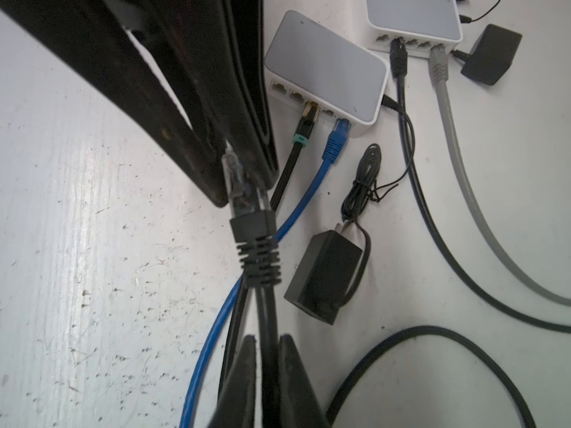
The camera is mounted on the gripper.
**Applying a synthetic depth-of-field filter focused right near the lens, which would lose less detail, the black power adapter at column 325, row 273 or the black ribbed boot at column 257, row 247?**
the black ribbed boot

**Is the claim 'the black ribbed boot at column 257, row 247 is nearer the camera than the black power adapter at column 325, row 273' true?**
yes

